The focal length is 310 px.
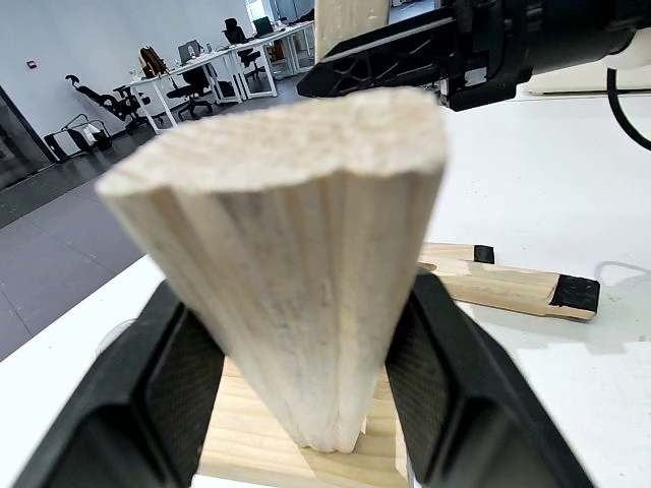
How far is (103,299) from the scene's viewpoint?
42.0 cm

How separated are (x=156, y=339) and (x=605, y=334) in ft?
0.933

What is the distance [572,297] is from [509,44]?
19.1cm

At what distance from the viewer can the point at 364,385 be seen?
0.281 ft

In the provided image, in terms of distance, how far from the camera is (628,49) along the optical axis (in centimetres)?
13.4

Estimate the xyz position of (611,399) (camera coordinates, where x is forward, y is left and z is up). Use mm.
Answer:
(186, -177, -88)

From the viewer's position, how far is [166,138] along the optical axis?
62 millimetres

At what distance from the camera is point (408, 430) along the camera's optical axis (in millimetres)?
68

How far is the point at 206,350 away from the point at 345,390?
4.1cm

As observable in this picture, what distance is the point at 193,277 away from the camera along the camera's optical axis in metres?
0.057

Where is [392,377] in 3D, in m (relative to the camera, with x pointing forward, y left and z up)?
(0.074, -0.017, -0.029)

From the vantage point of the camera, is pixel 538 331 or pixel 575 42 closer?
pixel 575 42

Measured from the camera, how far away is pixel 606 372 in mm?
198

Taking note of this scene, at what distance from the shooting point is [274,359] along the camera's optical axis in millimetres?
74

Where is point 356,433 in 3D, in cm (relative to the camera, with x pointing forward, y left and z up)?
(12.7, -1.4, -7.3)

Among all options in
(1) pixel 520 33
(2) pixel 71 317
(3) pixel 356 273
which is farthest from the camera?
(2) pixel 71 317

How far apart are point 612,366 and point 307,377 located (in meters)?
0.232

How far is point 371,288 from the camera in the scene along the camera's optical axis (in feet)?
0.185

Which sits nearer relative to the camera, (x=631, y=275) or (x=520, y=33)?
(x=520, y=33)

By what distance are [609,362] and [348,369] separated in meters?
0.228

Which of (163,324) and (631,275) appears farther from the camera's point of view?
(631,275)

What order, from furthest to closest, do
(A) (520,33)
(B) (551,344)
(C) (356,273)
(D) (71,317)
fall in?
(D) (71,317) > (B) (551,344) > (A) (520,33) > (C) (356,273)
